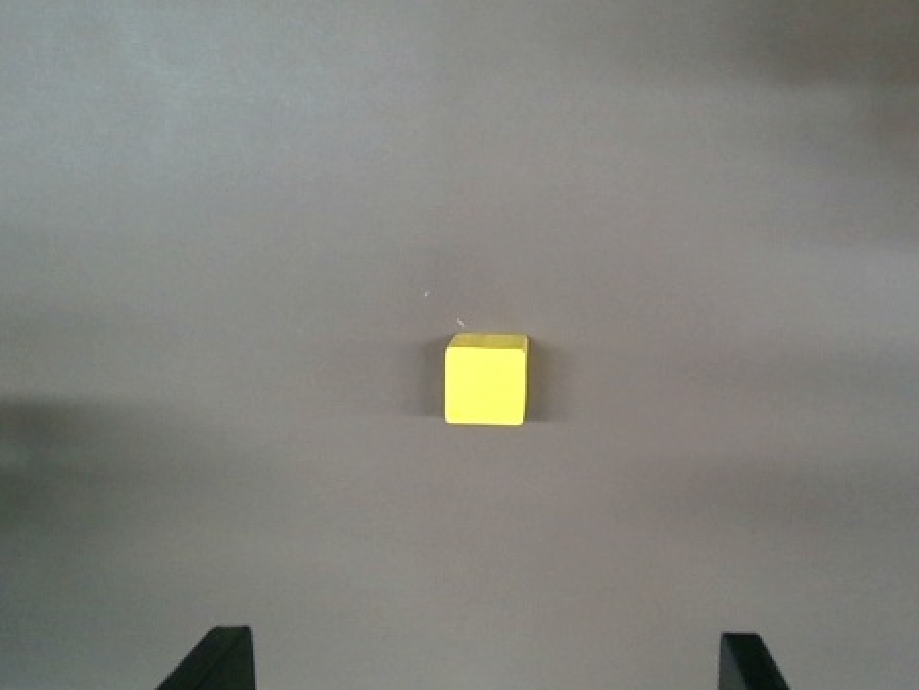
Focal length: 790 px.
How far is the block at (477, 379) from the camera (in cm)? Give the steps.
Physical span ~ 5.2 cm
Opposite edges: (444, 379), (527, 379)
Span in pixels = 527 - 444 = 83 px
Depth = focal length * physical span / span in pixels = 790 * 5.2 / 83 = 49.5 cm
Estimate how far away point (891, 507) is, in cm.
56.2
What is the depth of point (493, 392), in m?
0.49
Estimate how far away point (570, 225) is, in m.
0.52
